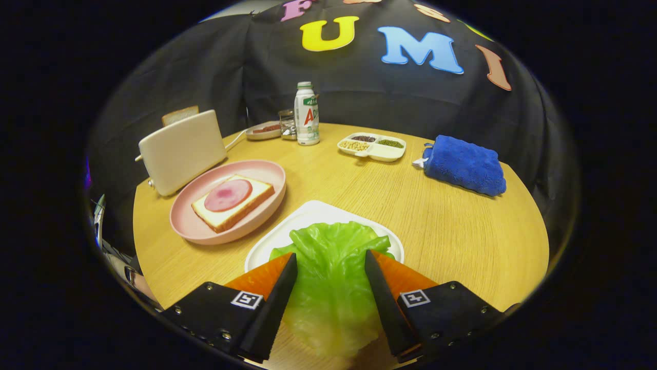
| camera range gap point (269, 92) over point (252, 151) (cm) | 36.7 |
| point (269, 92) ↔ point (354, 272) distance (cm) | 117.7 |
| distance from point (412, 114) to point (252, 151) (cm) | 65.3 |
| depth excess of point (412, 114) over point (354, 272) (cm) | 46.5 |
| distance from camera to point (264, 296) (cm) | 7.1 |
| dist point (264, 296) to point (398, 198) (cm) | 25.7 |
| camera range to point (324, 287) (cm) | 12.0 |
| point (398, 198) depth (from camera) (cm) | 27.2 |
